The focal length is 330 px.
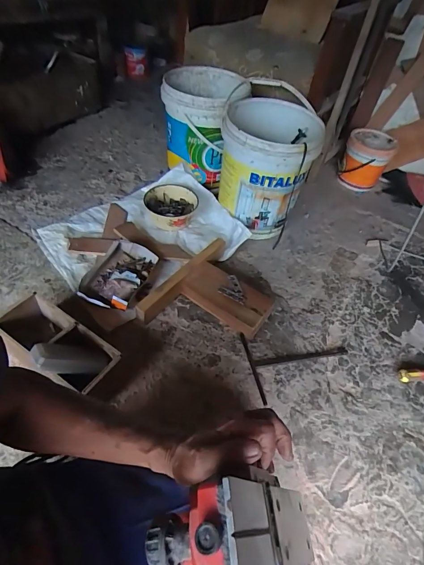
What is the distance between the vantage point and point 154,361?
0.844 metres

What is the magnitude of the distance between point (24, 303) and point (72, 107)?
1084 millimetres

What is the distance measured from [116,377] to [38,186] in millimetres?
814

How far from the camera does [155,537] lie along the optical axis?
286 millimetres

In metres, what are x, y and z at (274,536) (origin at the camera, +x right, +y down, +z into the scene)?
(0.062, 0.250, 0.327)

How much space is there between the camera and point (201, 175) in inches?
48.24

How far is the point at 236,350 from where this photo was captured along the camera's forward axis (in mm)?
873

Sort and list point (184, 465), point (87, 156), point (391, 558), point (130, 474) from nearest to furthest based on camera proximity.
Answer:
point (184, 465), point (130, 474), point (391, 558), point (87, 156)

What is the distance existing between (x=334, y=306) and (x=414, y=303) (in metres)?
0.278

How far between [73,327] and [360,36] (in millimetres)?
1269

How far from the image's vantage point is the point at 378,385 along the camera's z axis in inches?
34.10

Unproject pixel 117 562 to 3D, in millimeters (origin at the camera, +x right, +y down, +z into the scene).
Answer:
(-111, 331, 393)

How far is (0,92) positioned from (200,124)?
790 mm

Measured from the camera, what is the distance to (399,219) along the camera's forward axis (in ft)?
4.543

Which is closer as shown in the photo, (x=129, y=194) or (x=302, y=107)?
(x=302, y=107)

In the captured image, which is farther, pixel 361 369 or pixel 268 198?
pixel 268 198

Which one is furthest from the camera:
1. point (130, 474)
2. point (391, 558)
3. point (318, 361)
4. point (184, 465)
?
point (318, 361)

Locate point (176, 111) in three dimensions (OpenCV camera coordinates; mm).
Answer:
(-112, -541, 1048)

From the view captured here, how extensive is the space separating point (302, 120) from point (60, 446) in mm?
1065

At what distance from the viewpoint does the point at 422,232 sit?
51.22 inches

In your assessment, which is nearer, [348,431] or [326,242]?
[348,431]

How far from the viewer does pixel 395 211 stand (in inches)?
55.00

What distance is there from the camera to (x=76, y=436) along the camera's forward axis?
384 millimetres
